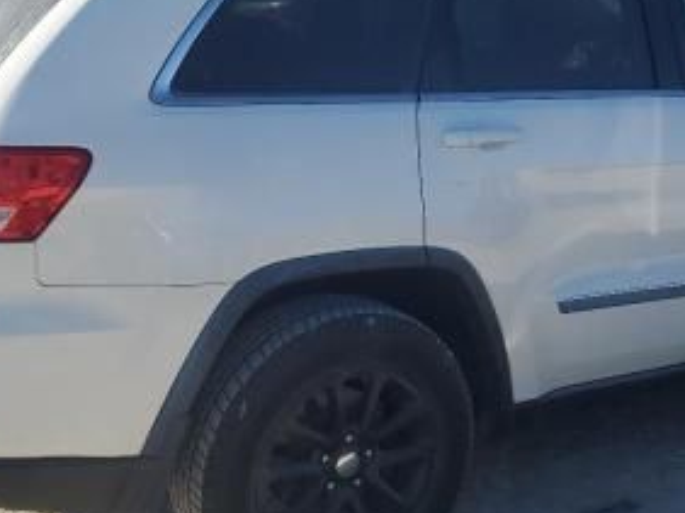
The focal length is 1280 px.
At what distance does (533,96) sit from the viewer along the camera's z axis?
3566 mm

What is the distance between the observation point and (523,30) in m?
3.64

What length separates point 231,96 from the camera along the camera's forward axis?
10.4 ft

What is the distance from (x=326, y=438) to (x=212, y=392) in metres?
0.35

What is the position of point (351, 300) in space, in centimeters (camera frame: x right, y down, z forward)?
(2, 11, 335)

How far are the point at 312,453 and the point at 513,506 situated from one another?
36.2 inches

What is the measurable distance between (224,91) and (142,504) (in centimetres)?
103

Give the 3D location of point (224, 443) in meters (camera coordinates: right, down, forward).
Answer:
(-0.28, 0.45, 3.19)

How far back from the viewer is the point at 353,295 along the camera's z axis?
3.40m

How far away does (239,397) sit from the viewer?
318 cm

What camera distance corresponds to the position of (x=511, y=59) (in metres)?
3.59

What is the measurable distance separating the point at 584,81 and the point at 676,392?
163 cm

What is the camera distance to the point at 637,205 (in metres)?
3.70

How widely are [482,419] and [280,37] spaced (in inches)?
50.4

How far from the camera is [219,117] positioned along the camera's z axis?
3109 mm

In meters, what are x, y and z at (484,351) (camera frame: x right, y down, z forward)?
(0.40, 0.26, 3.58)

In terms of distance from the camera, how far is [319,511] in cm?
340

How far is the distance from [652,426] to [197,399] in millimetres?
1996
